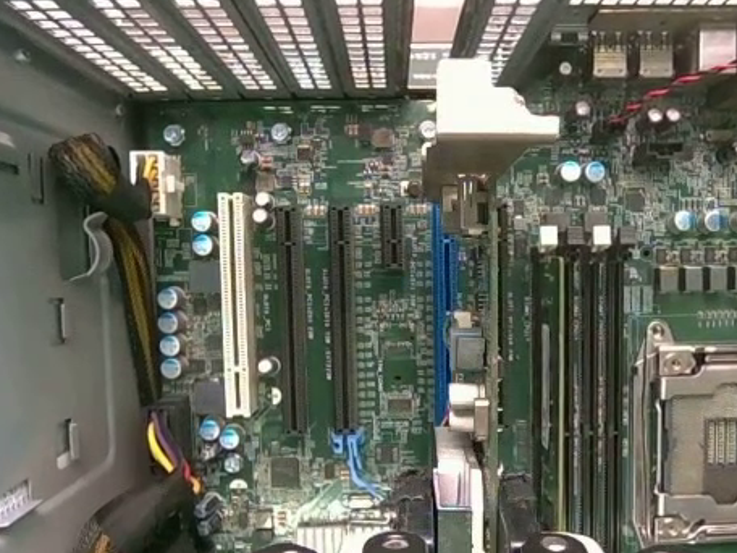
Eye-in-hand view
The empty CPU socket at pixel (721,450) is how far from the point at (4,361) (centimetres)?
Somewhere around 26.0 cm.
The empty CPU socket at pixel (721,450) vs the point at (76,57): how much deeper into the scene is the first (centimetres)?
4.4 cm.
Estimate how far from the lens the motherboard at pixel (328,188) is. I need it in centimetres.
Looks like 25.7 cm.
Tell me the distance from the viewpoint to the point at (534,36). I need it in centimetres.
18.8 cm, roughly.
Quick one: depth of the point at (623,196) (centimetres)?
Looks like 25.2 cm.
